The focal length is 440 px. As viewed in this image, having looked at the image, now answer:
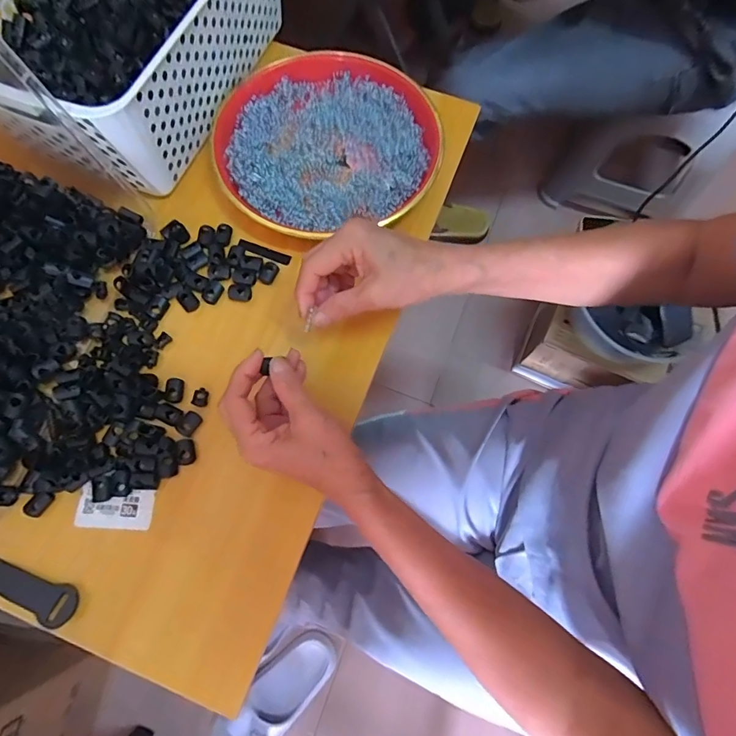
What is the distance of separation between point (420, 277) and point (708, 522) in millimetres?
223

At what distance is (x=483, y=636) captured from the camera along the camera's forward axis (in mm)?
281

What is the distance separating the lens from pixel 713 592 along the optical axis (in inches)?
8.68

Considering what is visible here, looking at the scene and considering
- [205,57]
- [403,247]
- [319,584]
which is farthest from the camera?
[319,584]

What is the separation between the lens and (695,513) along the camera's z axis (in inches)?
9.60

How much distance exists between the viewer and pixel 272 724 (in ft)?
2.269

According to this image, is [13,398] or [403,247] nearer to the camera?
[403,247]

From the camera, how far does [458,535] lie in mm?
481

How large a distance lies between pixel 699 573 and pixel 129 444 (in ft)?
1.280

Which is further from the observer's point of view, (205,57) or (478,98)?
(478,98)

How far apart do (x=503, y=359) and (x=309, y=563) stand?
57.2 centimetres

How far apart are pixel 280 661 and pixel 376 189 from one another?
29.48 inches

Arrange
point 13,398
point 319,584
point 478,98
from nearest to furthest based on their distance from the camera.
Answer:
point 13,398 → point 319,584 → point 478,98

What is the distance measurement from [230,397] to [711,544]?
0.974 feet

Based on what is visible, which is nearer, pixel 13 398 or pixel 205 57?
pixel 13 398

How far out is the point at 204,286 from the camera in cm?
40.1

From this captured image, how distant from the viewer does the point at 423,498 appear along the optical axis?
0.477 m

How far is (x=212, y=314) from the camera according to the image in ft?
1.313

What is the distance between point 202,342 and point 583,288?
327mm

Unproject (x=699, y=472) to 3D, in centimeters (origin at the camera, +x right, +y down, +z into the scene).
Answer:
(18.5, 5.9, 24.5)

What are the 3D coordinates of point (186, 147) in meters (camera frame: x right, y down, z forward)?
(-0.174, -0.211, 0.419)

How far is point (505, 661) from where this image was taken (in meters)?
0.273

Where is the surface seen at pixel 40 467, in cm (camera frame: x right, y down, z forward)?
(-25.8, 7.9, 34.5)
